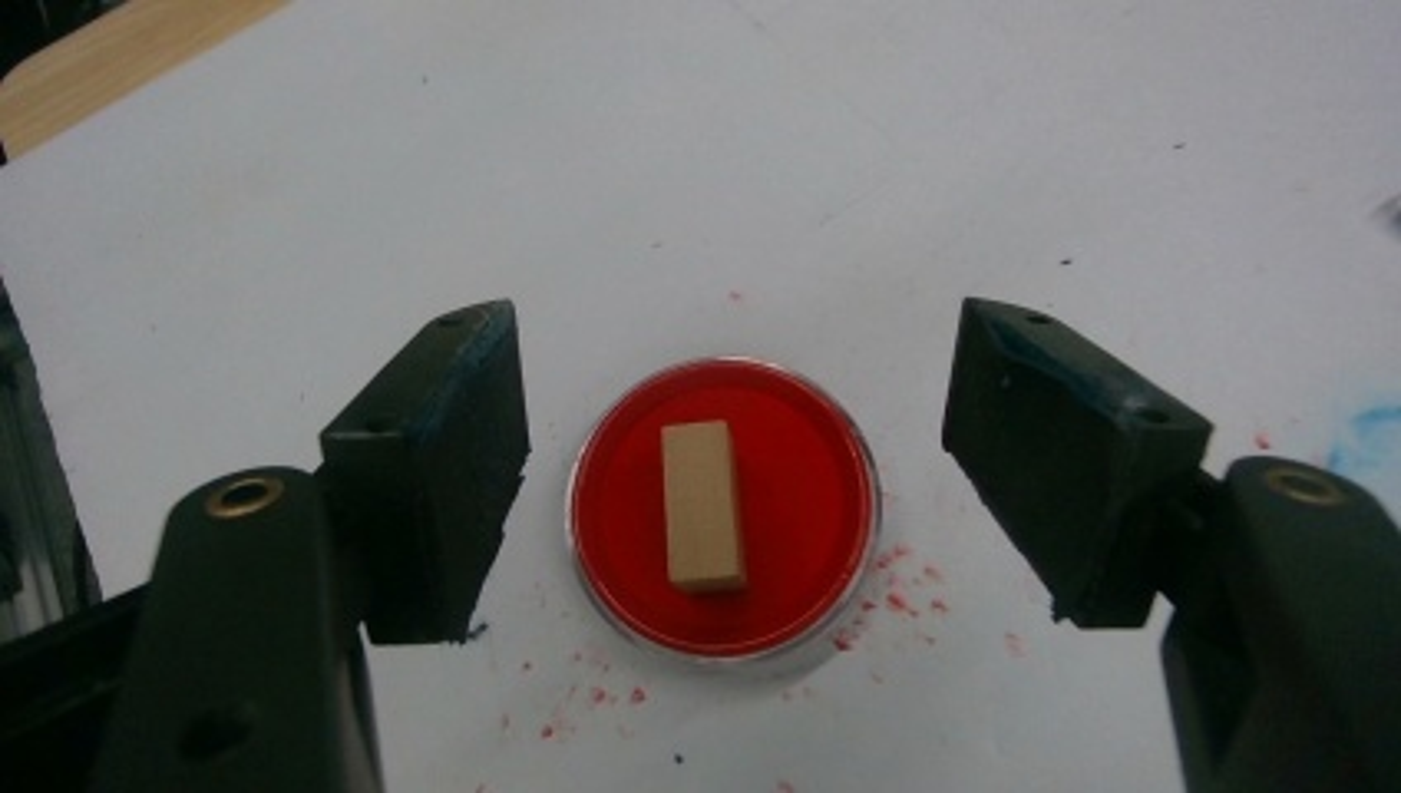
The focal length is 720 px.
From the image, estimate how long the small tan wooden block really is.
I'd guess 4.0 centimetres.
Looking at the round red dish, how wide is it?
Looks like 7.8 centimetres.
